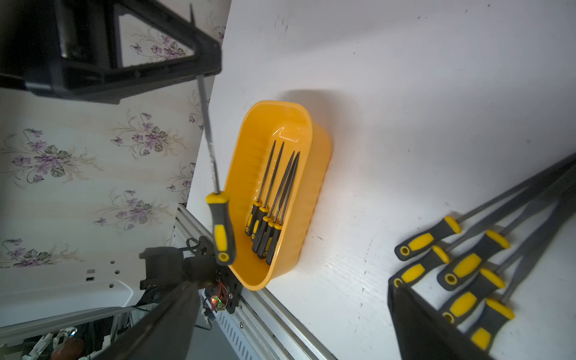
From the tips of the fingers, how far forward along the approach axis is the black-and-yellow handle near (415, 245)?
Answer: About 88 mm along the axis.
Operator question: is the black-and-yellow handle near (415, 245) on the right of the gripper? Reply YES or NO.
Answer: YES
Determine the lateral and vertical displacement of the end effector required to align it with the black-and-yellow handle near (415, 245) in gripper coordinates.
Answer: It's 122 mm right and 55 mm down.
